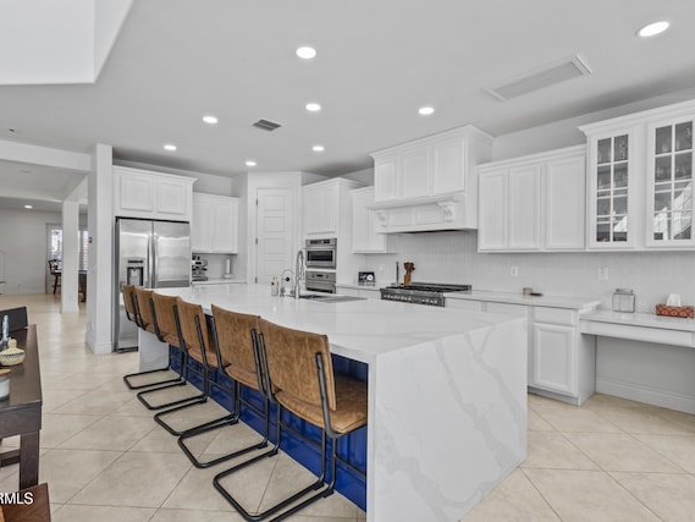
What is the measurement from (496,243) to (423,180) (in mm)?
1066

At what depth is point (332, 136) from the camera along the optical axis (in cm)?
440

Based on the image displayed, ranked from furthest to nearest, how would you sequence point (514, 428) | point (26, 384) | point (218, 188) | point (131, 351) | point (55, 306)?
point (55, 306) > point (218, 188) > point (131, 351) > point (514, 428) > point (26, 384)

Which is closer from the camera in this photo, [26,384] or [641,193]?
[26,384]

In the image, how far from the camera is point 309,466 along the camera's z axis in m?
2.17

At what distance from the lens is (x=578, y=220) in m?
3.47

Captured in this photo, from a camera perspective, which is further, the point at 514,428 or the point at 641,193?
the point at 641,193

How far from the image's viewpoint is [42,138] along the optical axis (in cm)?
436

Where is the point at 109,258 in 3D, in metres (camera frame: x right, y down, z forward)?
(-2.97, -0.03, 4.76)

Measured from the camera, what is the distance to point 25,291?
445 inches

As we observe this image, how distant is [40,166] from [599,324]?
20.7 ft

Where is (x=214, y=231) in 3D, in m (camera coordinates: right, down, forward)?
(-2.09, -0.46, 6.03)

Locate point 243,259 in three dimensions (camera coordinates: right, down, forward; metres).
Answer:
(-1.65, -0.02, 6.12)

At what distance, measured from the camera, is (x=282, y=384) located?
1.69 m

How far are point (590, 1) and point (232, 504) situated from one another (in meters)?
3.18

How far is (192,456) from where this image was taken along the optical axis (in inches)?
89.5

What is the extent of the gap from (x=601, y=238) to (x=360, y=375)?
2.51m

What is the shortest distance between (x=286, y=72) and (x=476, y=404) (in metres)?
2.58

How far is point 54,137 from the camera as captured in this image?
4332 mm

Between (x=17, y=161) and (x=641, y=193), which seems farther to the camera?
(x=17, y=161)

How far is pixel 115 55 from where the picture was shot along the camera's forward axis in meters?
2.63

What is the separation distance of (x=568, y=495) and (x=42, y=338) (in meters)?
6.63

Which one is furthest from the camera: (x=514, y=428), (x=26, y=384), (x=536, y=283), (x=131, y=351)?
(x=131, y=351)
